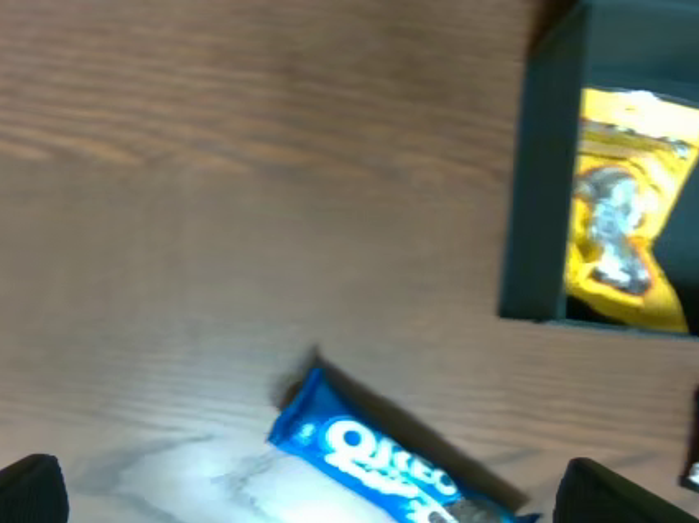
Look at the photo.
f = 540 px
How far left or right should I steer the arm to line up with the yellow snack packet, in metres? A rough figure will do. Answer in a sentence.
The left-right offset of the yellow snack packet with respect to the end effector is 0.22 meters right.
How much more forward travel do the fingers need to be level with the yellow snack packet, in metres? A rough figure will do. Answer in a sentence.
In the pointing direction, the distance still to close between the jaws and the yellow snack packet is 0.29 meters.
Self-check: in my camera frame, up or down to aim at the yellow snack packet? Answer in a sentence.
As shown by the wrist cam, the gripper reaches the yellow snack packet in aim by moving up.
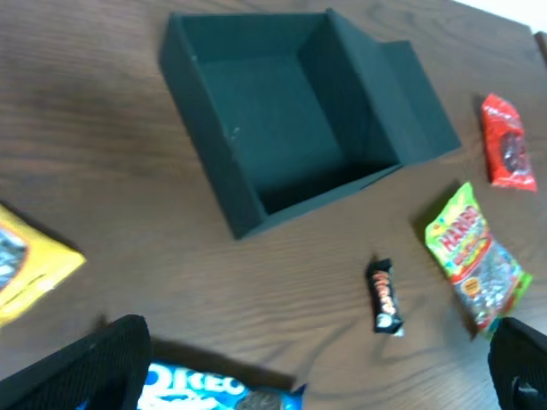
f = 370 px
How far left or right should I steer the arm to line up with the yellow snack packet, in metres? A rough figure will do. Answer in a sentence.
The left-right offset of the yellow snack packet with respect to the end effector is 0.21 meters left.
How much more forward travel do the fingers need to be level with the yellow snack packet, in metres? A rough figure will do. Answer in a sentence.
In the pointing direction, the distance still to close between the jaws and the yellow snack packet is 0.14 meters.
